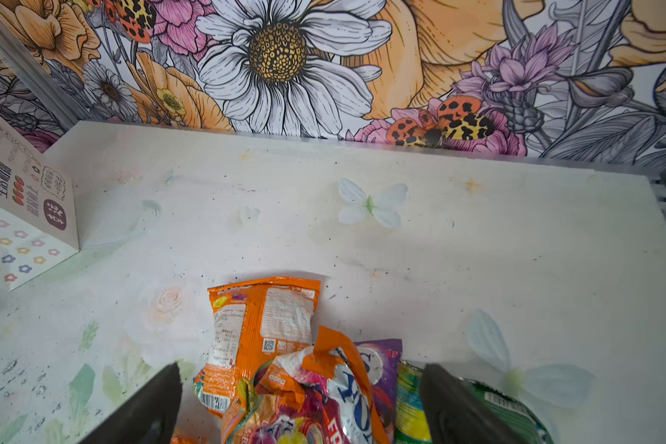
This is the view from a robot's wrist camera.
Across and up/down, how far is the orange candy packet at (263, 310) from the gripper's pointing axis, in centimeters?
Left: 3.6 centimeters, then down: 10.0 centimeters

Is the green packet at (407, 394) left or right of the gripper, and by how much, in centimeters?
Right: 10.1 centimeters

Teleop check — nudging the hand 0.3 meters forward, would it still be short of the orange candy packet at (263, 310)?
Nope

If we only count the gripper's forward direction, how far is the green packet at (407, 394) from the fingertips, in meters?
Around 0.085 meters

